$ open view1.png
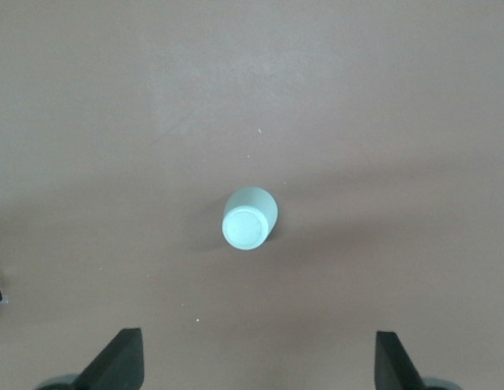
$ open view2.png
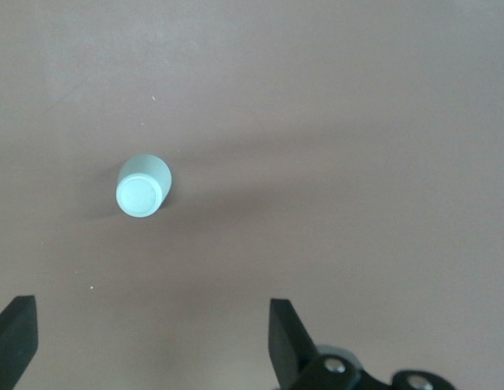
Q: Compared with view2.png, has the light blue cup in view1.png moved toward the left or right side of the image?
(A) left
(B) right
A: B
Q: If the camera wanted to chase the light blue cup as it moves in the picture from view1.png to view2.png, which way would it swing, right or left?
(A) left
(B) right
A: A
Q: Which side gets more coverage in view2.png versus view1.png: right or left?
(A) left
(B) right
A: B
